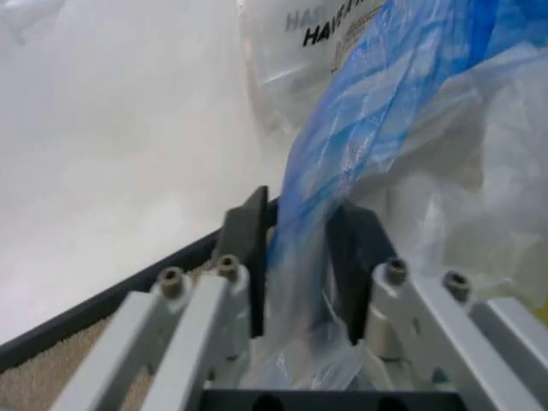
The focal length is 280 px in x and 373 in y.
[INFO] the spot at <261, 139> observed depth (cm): 41.8
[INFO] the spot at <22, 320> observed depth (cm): 41.7
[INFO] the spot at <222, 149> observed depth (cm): 39.8
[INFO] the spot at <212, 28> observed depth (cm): 30.0
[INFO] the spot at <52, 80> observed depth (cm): 26.4
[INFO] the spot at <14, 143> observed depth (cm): 27.9
